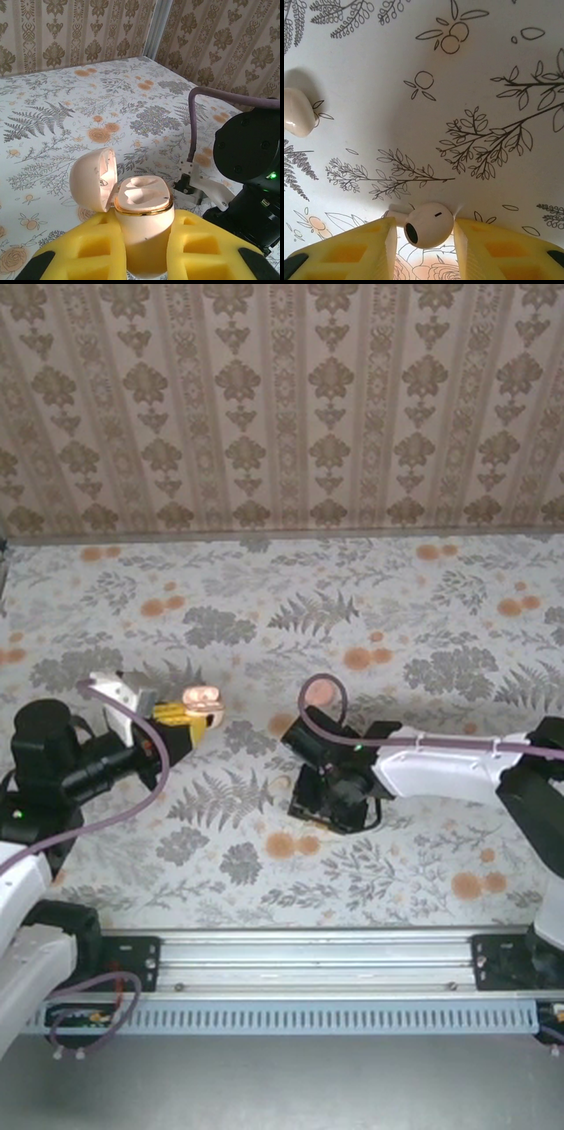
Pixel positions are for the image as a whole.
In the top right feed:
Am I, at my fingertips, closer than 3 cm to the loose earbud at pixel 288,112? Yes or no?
no
